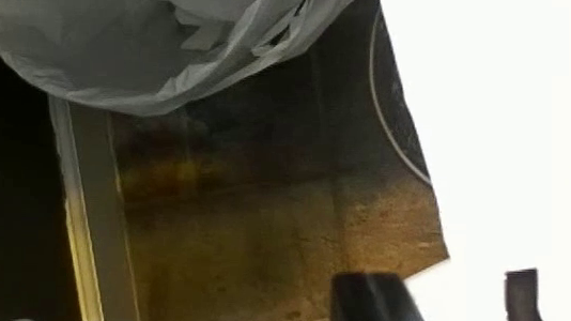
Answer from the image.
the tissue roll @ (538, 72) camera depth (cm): 15.1
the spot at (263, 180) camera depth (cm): 81.3
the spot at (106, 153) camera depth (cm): 86.4
